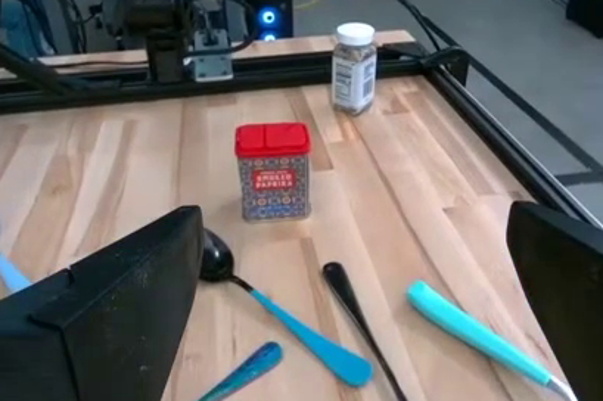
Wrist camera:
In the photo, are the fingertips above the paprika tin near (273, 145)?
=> no
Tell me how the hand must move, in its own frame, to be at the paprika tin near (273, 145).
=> 5.3 cm to the left; 8.6 cm down; 29.3 cm forward
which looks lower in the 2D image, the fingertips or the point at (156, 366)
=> the point at (156, 366)
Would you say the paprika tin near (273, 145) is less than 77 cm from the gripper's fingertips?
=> yes
